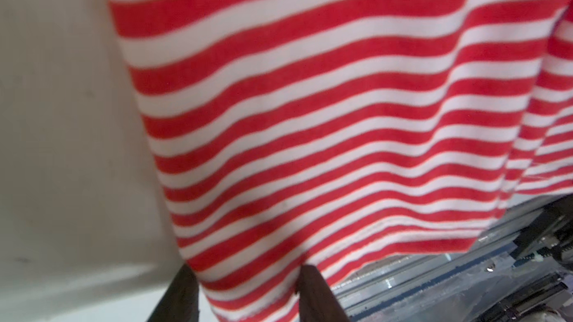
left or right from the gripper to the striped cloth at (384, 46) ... right
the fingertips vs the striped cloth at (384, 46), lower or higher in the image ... lower
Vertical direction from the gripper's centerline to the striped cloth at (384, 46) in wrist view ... up
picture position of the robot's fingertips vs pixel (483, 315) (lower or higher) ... higher
